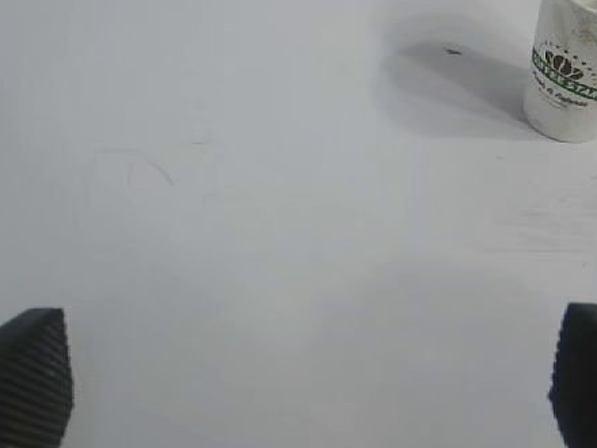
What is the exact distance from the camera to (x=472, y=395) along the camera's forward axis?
37.2 centimetres

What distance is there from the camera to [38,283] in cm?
41.6

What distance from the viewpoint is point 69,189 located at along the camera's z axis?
0.451 meters

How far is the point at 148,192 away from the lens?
17.64 inches

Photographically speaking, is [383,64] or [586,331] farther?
[383,64]

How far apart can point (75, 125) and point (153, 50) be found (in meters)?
0.084

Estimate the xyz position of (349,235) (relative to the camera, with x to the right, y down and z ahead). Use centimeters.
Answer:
(3.1, 0.7, 42.6)

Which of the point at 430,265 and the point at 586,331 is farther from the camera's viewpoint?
the point at 430,265

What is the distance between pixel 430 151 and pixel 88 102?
0.238m

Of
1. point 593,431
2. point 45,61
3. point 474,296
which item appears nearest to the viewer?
point 593,431

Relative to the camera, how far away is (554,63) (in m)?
0.406

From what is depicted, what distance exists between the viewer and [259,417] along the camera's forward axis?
0.371m

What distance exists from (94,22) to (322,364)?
1.053 ft

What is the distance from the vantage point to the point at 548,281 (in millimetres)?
406

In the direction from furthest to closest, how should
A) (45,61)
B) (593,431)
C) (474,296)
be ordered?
(45,61)
(474,296)
(593,431)

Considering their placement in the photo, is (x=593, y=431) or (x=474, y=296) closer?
(x=593, y=431)

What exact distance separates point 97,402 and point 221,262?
0.332 feet

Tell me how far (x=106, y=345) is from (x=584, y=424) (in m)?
0.320

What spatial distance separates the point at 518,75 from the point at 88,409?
13.94 inches

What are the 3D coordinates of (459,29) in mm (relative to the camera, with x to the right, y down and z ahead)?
(121, -147, 518)

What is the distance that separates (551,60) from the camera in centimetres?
40.8

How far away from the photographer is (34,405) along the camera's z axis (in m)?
0.112

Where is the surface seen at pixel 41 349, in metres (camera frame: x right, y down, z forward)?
(-0.040, 0.020, 0.113)
